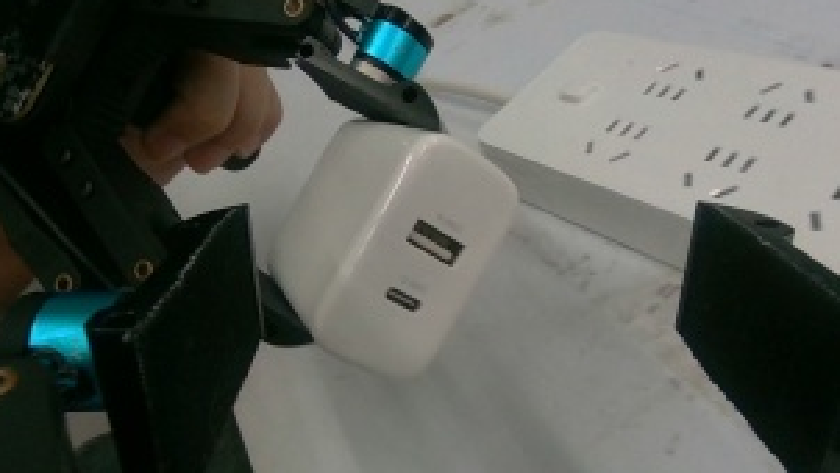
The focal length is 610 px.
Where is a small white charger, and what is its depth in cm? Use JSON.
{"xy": [399, 218], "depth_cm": 12.1}
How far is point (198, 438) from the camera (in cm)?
8.6
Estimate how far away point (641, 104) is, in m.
0.242
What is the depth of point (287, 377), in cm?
25.6
